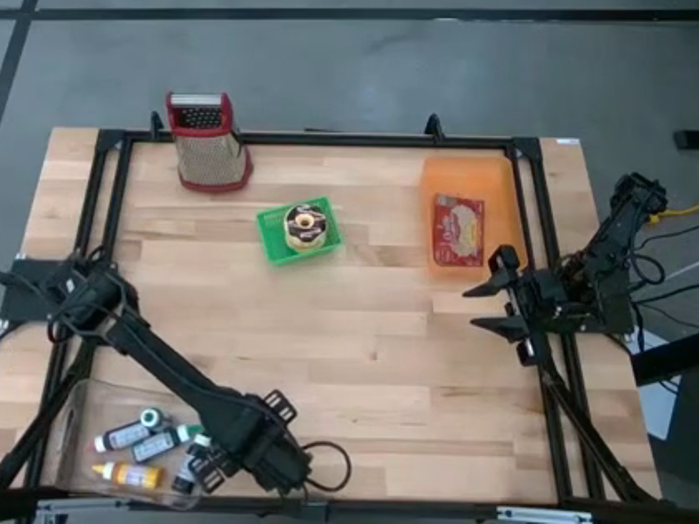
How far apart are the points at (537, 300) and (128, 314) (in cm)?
59.7
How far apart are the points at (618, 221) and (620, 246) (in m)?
0.047
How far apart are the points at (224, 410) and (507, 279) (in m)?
0.473
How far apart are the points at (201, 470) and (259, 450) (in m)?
0.155
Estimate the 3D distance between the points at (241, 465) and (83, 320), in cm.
27.5
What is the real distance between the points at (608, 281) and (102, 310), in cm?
70.6
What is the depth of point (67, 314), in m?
0.678
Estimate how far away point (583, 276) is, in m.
0.788
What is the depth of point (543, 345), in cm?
77.6
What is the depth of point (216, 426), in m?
0.655
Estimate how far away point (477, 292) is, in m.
0.840
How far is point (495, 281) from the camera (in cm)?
84.1
